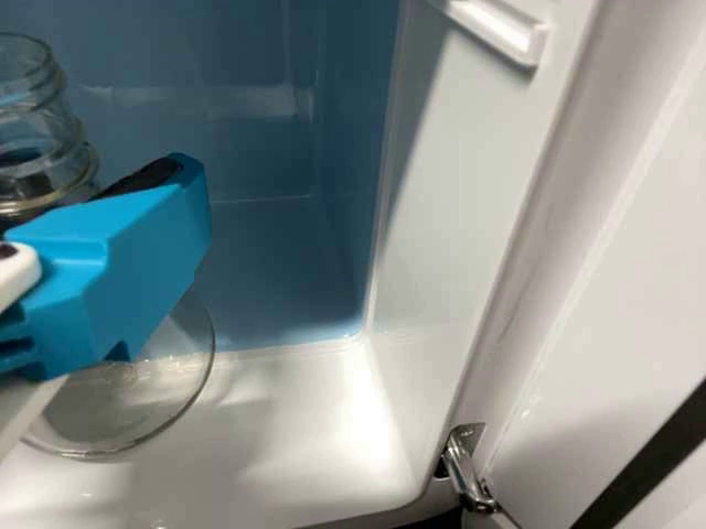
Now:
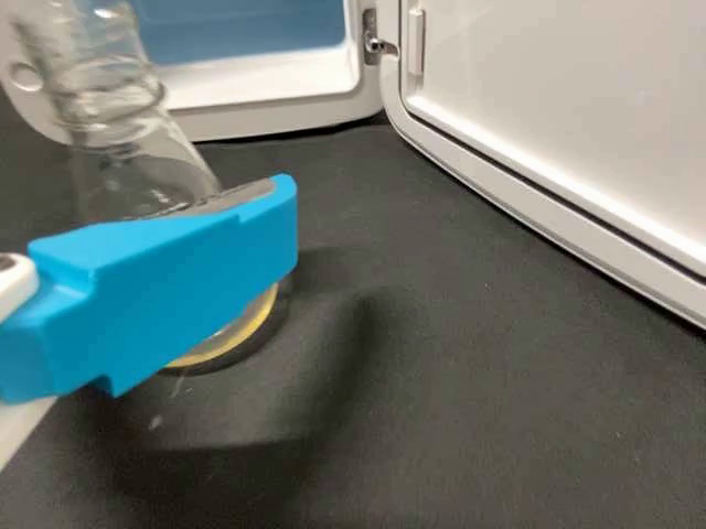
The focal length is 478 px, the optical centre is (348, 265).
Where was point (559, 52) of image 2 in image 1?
out of view
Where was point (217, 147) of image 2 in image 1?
out of view
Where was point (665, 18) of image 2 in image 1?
out of view
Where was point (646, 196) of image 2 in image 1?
out of view
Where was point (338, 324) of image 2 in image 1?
out of view
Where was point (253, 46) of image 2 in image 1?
[199, 313]
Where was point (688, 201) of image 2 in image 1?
out of view
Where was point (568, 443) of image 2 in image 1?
out of view
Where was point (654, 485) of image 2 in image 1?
out of view
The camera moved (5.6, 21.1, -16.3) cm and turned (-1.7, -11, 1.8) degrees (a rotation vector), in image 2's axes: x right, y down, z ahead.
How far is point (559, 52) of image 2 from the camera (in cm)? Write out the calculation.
In image 1: out of view, so can't triangulate
Depth ~ 20.2 cm
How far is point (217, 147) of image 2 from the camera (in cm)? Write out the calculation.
In image 1: out of view, so can't triangulate
Depth ~ 36.1 cm
